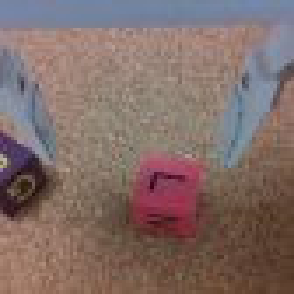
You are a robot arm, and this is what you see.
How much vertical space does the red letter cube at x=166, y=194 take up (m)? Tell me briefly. I'd say 0.035 m.
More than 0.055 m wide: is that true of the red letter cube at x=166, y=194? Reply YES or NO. NO
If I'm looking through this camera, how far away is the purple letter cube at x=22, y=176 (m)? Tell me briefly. 0.227 m.
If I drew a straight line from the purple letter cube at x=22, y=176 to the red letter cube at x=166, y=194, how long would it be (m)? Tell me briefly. That's roughly 0.090 m.
